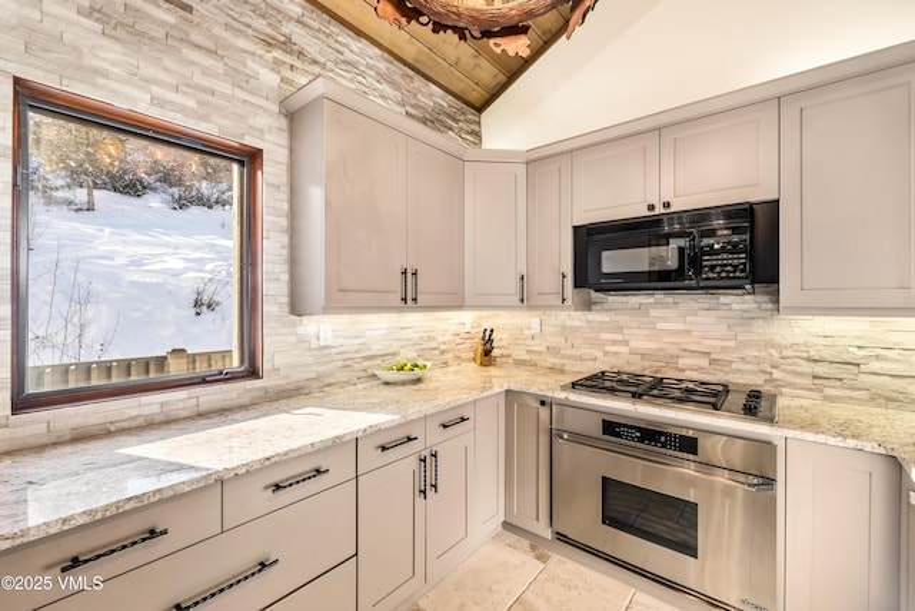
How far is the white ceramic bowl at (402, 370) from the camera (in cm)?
237.7
